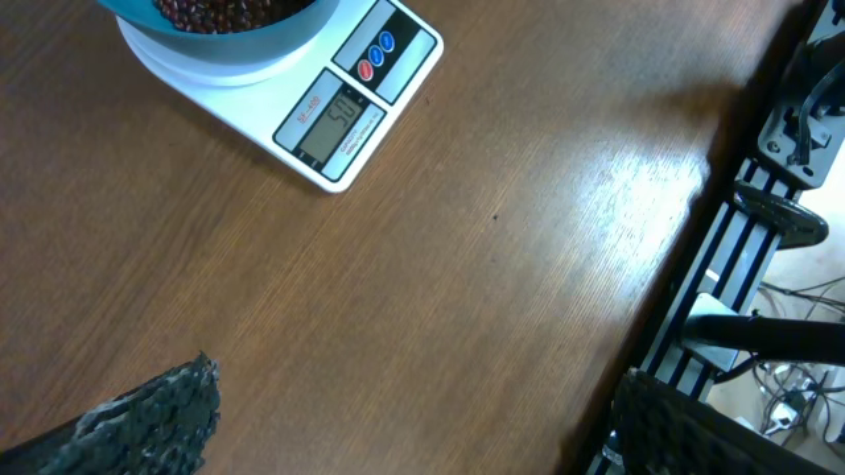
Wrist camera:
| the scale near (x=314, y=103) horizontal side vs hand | left |
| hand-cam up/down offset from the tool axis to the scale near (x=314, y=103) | 2.3 centimetres up |
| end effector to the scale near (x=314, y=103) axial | 25.0 centimetres |
